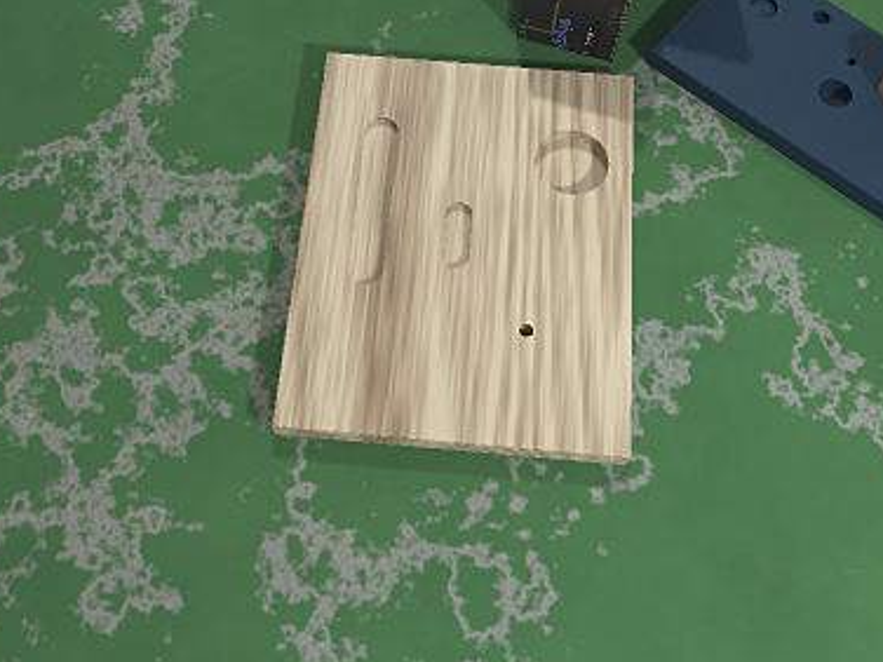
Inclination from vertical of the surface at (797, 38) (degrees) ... 90°
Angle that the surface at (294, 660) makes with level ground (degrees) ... 0°
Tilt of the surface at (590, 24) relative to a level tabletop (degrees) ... 90°
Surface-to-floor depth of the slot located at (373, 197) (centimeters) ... 0.4 cm
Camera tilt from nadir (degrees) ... 22°
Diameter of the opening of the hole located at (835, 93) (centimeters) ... 1.7 cm
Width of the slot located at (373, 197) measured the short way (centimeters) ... 1.7 cm
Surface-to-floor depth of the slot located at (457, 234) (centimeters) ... 0.4 cm
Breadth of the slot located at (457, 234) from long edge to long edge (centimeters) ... 1.3 cm
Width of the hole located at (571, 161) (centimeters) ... 3.7 cm
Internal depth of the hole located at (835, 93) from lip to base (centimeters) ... 0.9 cm
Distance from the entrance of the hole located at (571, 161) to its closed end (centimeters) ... 0.8 cm
